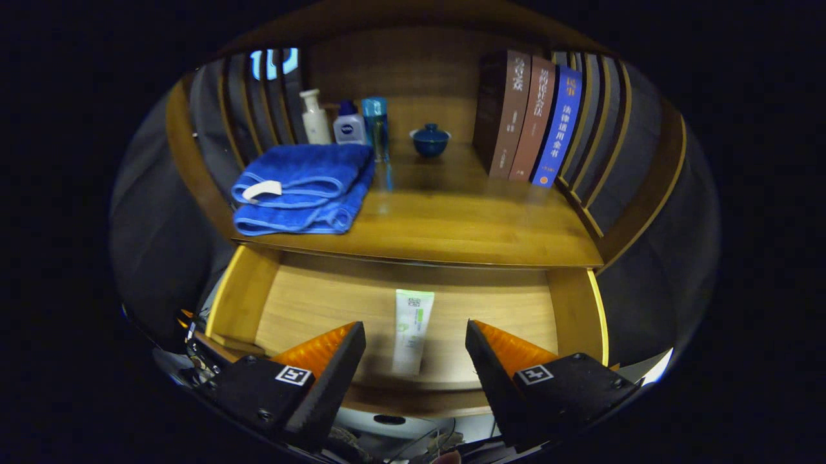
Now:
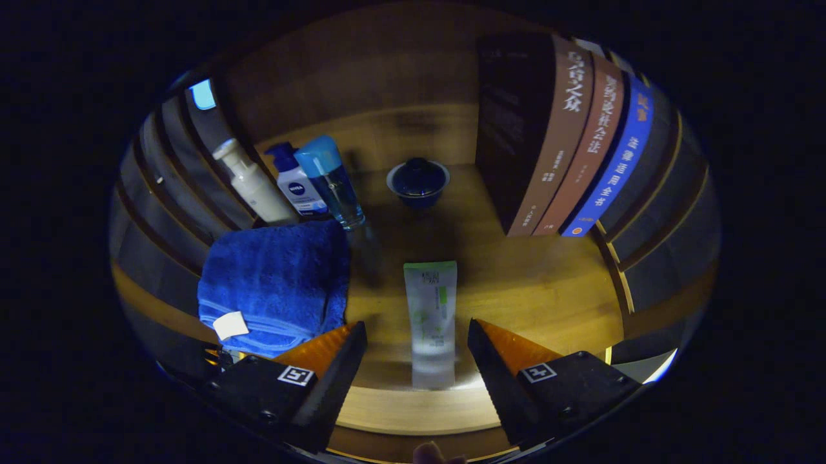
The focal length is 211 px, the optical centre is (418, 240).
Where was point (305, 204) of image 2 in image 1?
[348, 142]
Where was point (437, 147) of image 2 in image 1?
[446, 127]
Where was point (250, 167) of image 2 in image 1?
[320, 110]
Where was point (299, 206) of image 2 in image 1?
[342, 143]
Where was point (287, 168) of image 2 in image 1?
[346, 113]
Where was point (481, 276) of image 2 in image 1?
[467, 192]
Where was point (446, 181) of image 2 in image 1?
[449, 139]
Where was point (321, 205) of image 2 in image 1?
[361, 142]
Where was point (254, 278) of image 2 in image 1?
[302, 164]
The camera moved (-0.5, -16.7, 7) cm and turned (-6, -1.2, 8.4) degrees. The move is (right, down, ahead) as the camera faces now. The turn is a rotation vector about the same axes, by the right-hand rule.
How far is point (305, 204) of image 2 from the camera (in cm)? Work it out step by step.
Match in image 1: (348, 142)
Lens distortion: too large to triangulate
Depth by eye ≈ 26.2 cm
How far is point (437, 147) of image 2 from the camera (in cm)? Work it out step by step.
Match in image 1: (446, 127)
Lens distortion: too large to triangulate
Depth by eye ≈ 29.7 cm
